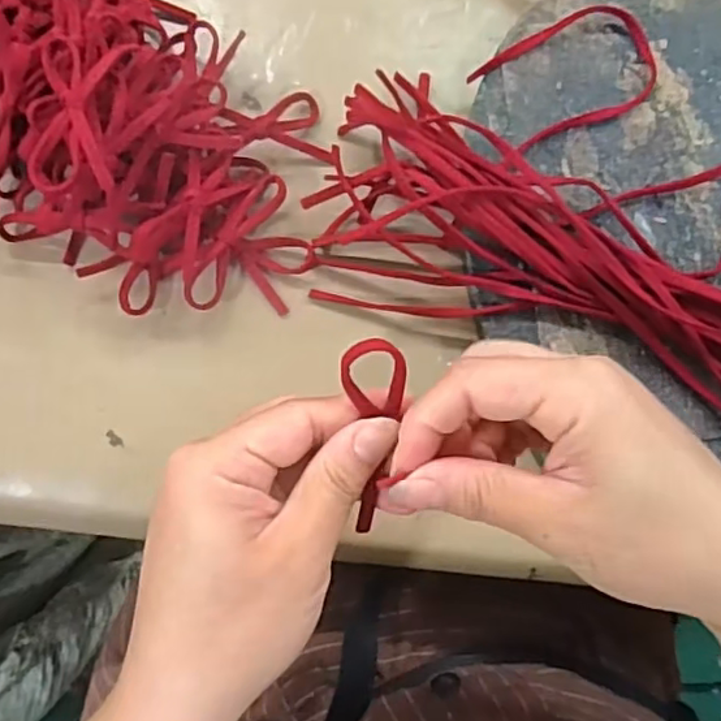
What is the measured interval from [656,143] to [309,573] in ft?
0.915

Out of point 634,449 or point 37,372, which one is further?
point 37,372

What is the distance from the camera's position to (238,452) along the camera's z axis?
0.230 m

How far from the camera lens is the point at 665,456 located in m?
0.211

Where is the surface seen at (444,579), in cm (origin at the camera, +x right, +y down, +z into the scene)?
(4.9, 12.6, 40.8)

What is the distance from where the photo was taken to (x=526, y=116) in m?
0.365

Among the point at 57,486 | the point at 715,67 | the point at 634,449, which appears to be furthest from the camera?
the point at 715,67

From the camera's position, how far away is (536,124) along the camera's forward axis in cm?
36.4

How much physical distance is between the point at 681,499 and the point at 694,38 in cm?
27.9

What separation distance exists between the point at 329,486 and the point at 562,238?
0.563ft

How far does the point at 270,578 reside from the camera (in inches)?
8.73

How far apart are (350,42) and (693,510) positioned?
291 mm

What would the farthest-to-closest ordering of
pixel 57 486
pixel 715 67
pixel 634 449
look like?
pixel 715 67 > pixel 57 486 > pixel 634 449

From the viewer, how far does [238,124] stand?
0.350 meters

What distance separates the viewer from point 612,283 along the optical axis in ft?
1.096

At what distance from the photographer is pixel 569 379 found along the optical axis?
0.710 feet

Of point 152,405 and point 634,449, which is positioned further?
point 152,405

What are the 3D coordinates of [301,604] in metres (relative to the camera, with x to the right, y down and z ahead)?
(-0.018, 0.077, 0.228)

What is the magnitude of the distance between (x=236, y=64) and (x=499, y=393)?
0.246m

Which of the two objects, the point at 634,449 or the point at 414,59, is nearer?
the point at 634,449

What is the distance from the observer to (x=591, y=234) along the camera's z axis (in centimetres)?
33.2

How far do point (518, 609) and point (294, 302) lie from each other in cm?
22.1

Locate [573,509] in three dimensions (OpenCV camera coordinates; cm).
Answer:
(6.6, 4.6, 21.7)
